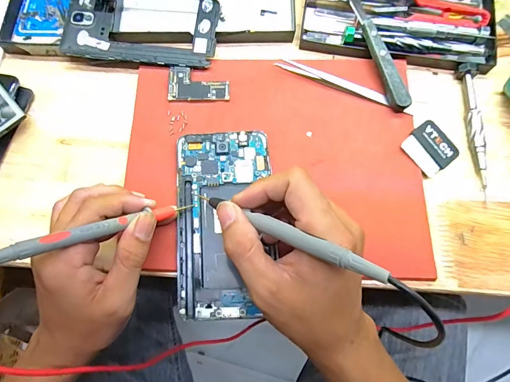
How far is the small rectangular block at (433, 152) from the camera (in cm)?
29.2
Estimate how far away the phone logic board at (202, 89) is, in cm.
31.8
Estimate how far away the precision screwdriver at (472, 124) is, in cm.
29.6
